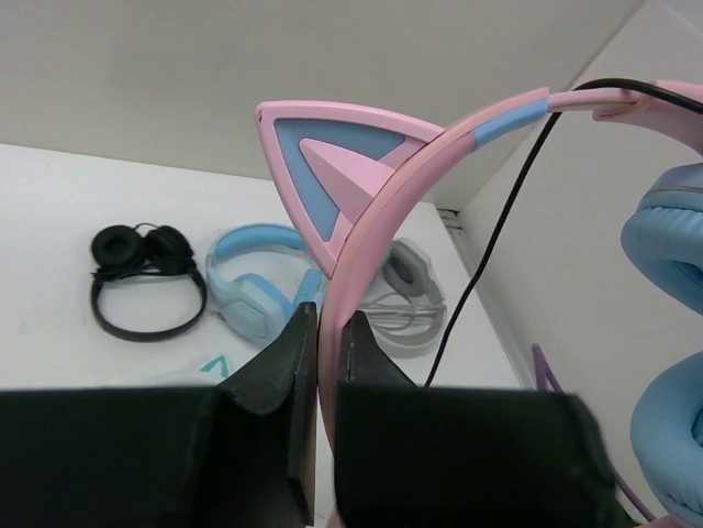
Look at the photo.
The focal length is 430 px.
Of the spot at column 51, row 270 and the spot at column 534, row 380, the one sitting further away is the spot at column 534, row 380.
The segment joining the spot at column 534, row 380 and the spot at column 672, row 103 has a length of 828 millimetres.
Comparing the spot at column 77, row 255 and the spot at column 672, row 103, the more distant object is the spot at column 77, row 255.
Relative to the camera, the spot at column 350, row 319 sits at a depth of 127 millimetres.
